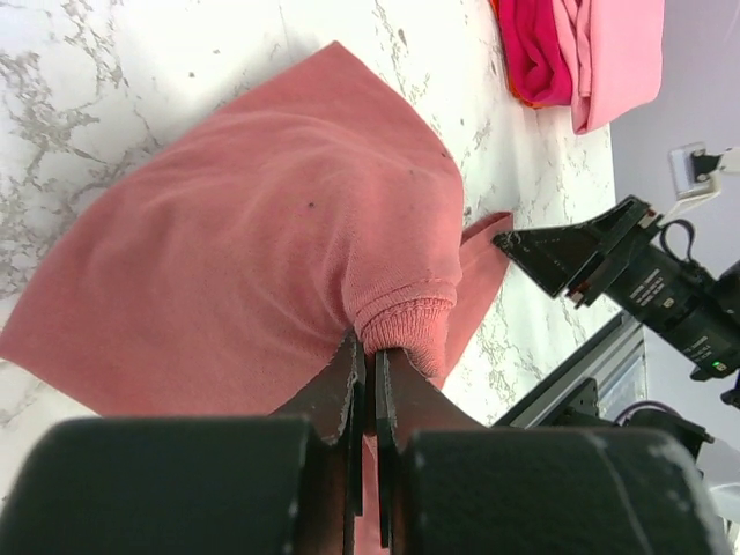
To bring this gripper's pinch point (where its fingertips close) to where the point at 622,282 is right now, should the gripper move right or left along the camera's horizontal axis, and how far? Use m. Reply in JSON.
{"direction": "right", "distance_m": 0.202}

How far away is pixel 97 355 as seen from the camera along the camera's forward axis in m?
0.204

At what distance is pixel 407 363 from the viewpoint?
107 millimetres

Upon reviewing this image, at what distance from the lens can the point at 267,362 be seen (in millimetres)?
188

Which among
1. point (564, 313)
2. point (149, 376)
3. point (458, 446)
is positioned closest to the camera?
point (458, 446)

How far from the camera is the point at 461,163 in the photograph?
427mm

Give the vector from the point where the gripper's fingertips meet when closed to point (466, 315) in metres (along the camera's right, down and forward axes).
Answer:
(0.086, 0.015, 0.277)

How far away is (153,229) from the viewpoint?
0.208 meters

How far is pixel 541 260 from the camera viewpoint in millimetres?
396

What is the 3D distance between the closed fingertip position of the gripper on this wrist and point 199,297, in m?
0.093

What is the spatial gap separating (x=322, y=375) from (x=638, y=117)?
2.415 ft

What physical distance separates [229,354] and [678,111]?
27.68 inches

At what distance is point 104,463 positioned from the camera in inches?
1.25

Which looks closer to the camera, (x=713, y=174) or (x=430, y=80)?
(x=713, y=174)

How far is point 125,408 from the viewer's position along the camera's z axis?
8.03 inches

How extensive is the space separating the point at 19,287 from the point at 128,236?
6.0cm

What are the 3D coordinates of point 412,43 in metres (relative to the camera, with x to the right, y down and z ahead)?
(0.030, -0.197, 0.375)

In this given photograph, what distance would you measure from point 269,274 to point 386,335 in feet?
0.253

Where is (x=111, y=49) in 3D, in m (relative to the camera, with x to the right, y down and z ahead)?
(-0.137, -0.120, 0.232)

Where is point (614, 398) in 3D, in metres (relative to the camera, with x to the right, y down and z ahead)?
(0.366, 0.182, 0.690)

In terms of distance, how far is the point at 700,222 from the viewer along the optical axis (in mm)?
650

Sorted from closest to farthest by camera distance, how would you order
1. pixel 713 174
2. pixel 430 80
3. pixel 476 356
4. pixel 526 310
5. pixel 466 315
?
pixel 713 174
pixel 430 80
pixel 466 315
pixel 476 356
pixel 526 310

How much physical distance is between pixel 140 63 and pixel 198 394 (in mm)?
179

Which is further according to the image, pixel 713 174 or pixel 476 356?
pixel 476 356

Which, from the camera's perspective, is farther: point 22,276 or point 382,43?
point 382,43

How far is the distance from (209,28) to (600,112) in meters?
0.377

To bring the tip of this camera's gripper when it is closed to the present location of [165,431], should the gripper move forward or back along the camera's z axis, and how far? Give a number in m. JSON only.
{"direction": "back", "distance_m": 0.116}
